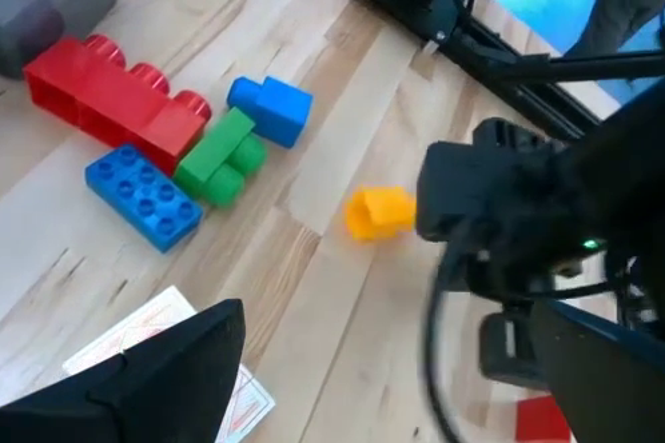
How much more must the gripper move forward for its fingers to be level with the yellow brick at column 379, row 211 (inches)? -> 9
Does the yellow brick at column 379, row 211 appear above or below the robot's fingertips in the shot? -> above
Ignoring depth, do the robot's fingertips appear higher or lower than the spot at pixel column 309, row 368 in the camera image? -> higher
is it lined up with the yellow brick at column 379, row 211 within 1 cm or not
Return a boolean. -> false
